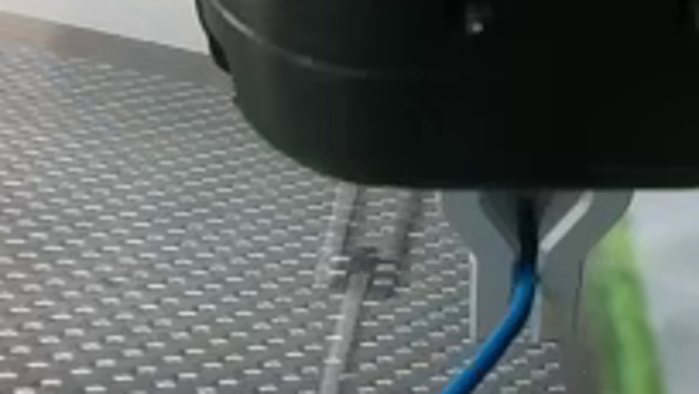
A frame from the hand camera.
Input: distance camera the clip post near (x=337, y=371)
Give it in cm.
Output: Close to 45.3 cm.
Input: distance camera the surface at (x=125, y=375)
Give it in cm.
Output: Close to 51.8 cm.
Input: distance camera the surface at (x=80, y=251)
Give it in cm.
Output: Close to 60.2 cm.
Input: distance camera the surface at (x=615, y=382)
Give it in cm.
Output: Close to 58.8 cm.
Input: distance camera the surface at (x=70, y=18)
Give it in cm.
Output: Close to 134.4 cm.
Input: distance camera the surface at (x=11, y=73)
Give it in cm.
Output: Close to 77.6 cm.
